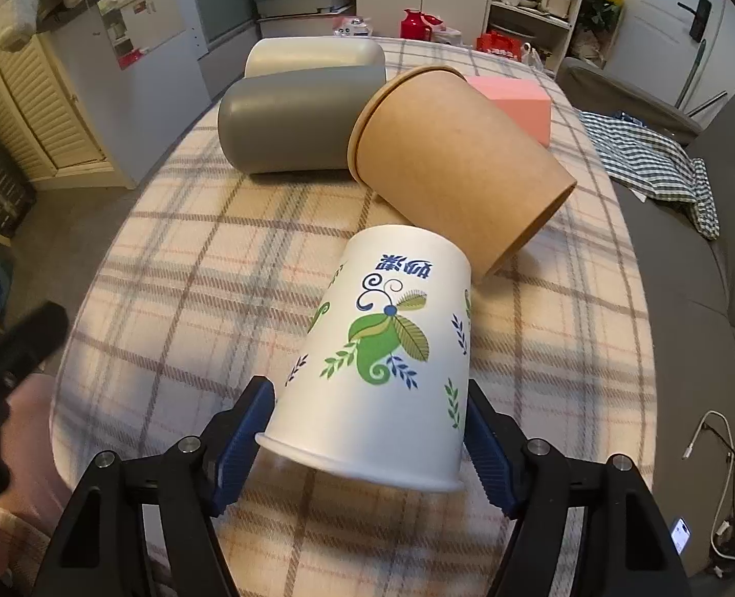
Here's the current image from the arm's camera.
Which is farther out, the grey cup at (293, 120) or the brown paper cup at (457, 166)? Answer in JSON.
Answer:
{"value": "grey cup"}
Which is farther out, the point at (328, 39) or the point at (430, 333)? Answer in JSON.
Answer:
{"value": "point at (328, 39)"}
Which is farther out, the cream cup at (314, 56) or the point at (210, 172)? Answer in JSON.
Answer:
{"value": "point at (210, 172)"}
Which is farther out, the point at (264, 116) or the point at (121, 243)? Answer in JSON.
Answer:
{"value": "point at (121, 243)"}
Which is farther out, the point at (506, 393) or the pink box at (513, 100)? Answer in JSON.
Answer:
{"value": "pink box at (513, 100)"}
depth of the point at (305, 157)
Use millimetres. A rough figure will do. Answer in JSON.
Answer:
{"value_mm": 175}
